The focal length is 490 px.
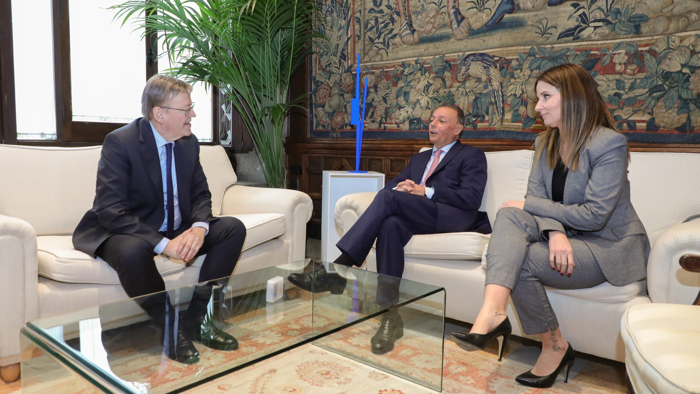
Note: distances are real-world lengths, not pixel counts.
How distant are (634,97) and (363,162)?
195 cm

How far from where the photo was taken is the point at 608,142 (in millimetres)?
1853

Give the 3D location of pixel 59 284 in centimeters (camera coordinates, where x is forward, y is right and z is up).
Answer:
(193, -114, -34)

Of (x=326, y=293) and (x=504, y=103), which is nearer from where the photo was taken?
(x=326, y=293)

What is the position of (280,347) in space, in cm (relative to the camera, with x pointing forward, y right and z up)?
(130, -19, -40)

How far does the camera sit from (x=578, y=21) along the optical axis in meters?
2.84

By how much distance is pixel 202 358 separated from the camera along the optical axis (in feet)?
4.12

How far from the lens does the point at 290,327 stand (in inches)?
60.0

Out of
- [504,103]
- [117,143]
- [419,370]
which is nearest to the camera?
[419,370]

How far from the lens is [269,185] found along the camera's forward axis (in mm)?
3963

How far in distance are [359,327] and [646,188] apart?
57.8 inches

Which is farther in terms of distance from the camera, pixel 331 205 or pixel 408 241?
pixel 331 205

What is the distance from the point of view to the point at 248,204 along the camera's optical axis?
9.68ft

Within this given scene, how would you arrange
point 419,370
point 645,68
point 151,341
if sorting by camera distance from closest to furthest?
point 151,341
point 419,370
point 645,68

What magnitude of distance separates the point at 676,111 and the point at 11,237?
3116mm

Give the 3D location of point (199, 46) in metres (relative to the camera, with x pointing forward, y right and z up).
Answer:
(3.66, -1.12, 1.12)

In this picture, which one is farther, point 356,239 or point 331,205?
point 331,205

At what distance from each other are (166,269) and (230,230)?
0.33 meters

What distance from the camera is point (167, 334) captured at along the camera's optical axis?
139cm

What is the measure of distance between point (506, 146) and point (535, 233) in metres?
1.40

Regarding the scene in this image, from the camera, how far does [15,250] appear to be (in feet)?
5.78

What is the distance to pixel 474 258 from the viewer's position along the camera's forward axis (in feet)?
7.29

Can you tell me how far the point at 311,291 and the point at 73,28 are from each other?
2.77 m
